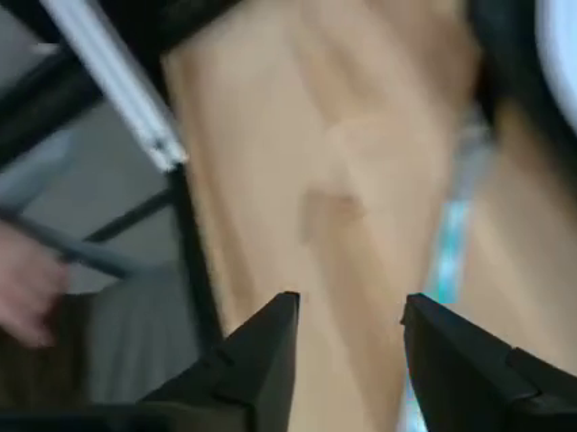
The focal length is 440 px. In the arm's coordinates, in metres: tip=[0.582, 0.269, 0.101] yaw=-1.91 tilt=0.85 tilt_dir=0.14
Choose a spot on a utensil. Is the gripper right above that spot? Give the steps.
Utensil: pixel (449, 255)
Going straight down, the gripper lands at: (450, 358)
Gap right in the image ≈ 0.005 m
Gap up in the image ≈ 0.047 m
Image right, in the arm's axes = (cos(yaw), sin(yaw)) = (cos(-1.91), sin(-1.91)) = (-0.333, -0.943)
Image up, in the arm's axes = (-sin(yaw), cos(yaw)) = (0.943, -0.333)
Move = gap right * image right + gap up * image up = 0.005 * (-0.333, -0.943) + 0.047 * (0.943, -0.333) = (0.043, -0.020) m
Target = tip + move = (0.582, 0.269) + (0.043, -0.020) = (0.625, 0.249) m
Length of the move = sqrt(0.043^2 + (-0.020)^2) = 0.047 m
Lined up (within 0.02 m)? 0.047 >= 0.02, so no
